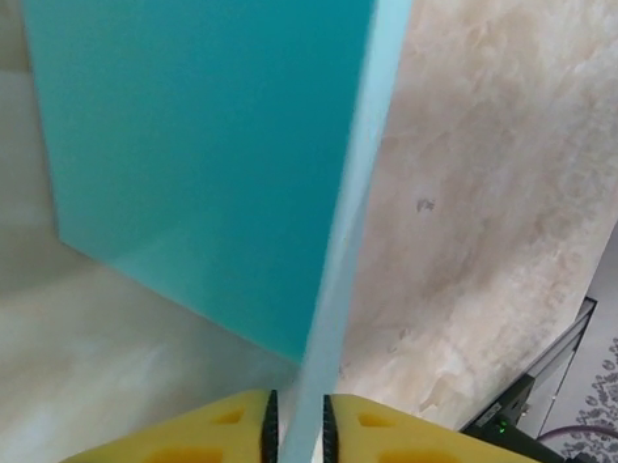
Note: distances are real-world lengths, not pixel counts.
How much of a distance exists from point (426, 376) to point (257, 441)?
0.25m

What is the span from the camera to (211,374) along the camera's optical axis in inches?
6.23

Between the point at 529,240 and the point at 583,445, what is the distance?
51.3cm

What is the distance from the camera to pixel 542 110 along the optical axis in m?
0.27

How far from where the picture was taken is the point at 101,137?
0.09 meters

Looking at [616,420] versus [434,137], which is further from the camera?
[616,420]

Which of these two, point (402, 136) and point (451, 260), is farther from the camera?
point (451, 260)

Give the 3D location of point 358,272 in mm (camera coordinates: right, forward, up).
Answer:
(19, 200, -16)

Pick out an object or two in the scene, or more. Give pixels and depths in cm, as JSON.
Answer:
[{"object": "green light", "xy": [503, 428], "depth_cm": 44.3}]

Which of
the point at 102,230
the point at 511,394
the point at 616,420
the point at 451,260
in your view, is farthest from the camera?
the point at 616,420

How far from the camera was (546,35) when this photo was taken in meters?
0.24

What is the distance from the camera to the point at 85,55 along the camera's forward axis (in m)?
0.08

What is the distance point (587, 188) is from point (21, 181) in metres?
0.42

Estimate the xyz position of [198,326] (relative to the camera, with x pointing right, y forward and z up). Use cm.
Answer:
(-3.1, 14.6, -2.7)

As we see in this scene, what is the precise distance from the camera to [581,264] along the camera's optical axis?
50.7 cm

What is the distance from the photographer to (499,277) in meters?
0.33

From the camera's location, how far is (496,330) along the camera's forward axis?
373mm

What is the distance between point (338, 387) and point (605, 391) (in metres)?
0.60
